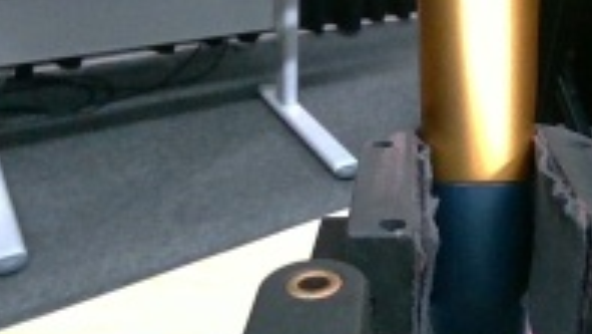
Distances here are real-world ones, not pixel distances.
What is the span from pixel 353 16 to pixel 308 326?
2.465 metres

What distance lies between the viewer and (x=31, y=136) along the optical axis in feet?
5.864

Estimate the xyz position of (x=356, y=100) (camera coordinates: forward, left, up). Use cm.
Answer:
(201.3, -19.1, 20.3)

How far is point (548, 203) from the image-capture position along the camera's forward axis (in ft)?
0.285

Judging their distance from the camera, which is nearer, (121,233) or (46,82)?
(121,233)

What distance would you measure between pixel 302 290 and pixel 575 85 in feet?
4.993

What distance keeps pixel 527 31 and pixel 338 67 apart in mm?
2138

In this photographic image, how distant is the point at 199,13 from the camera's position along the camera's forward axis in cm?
170.7

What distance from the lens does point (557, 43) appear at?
141.8cm

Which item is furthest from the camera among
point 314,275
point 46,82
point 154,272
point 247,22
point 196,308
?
point 46,82

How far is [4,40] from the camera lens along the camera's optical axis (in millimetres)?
1528

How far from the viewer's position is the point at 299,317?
6.7cm

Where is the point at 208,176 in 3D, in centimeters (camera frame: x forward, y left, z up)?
(163.9, 20.0, -2.2)

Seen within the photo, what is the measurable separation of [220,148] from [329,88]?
1.587 feet

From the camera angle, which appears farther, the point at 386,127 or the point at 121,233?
the point at 386,127

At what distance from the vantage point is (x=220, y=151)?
5.700 ft

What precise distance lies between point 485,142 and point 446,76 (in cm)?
1.2

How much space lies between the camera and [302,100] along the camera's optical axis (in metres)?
2.003

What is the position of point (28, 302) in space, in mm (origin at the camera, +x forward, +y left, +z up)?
(1290, 475, -246)

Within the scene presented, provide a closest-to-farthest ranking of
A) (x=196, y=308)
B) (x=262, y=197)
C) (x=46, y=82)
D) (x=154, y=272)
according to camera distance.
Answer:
(x=196, y=308) < (x=154, y=272) < (x=262, y=197) < (x=46, y=82)

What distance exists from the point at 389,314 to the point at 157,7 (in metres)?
1.657

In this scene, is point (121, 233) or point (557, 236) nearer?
point (557, 236)

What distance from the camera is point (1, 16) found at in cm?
150.0
